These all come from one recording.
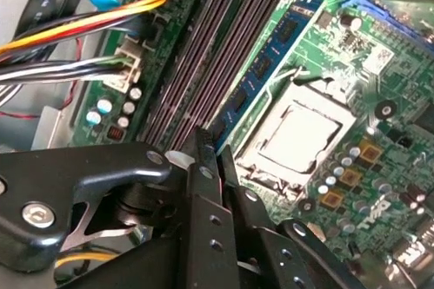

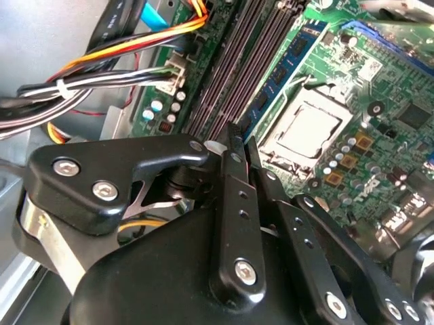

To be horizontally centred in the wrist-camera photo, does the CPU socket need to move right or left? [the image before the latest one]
left
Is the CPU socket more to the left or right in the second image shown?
right
